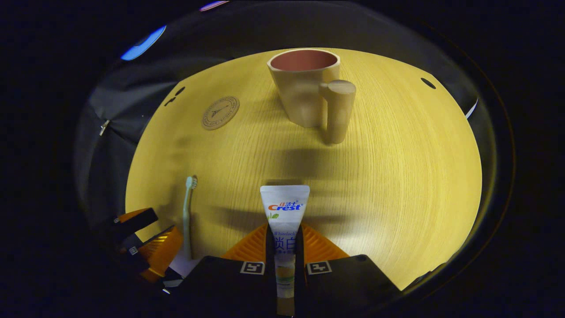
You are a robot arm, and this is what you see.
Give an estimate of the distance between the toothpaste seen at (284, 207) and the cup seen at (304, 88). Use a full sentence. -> Taking depth into account, the toothpaste seen at (284, 207) and the cup seen at (304, 88) are 13.1 cm apart.
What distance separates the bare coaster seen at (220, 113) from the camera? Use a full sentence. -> Measured from the camera, the bare coaster seen at (220, 113) is 25.2 cm away.
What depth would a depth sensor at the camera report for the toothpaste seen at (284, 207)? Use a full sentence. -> The scene depth at the toothpaste seen at (284, 207) is 12.6 cm.
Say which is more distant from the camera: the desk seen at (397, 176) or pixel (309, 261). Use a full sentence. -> Comparing how far the desk seen at (397, 176) and pixel (309, 261) are from the camera, the farther is the desk seen at (397, 176).
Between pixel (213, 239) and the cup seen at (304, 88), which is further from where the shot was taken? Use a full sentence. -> Between the cup seen at (304, 88) and pixel (213, 239), the greater distance from the camera belongs to pixel (213, 239).
